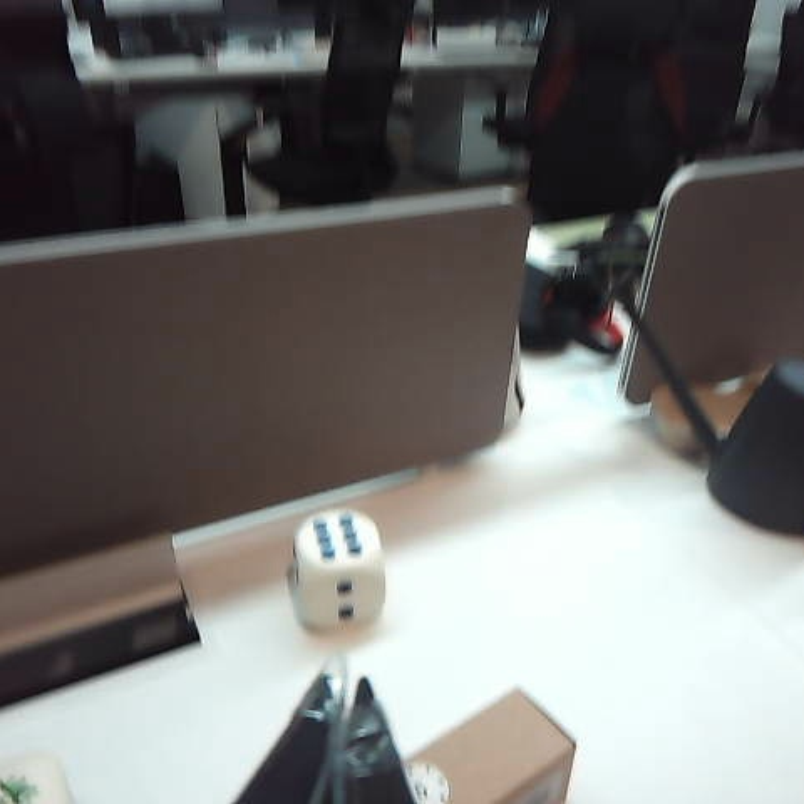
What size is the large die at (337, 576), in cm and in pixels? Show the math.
Real size ≈ 11.4 cm
Edges: (337, 510), (337, 625)
Size in the image = 625 - 510 = 115 px
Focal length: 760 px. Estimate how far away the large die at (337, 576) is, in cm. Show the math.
Distance = focal length · real size / size in the image = 760 · 11.4 / 115 = 75.3 cm
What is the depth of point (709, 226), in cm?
95.2
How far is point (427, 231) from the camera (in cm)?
76.2
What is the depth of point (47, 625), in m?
0.736
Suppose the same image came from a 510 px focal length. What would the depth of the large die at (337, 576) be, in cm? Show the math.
Distance = focal length · real size / size in the image = 510 · 11.4 / 115 = 50.6 cm
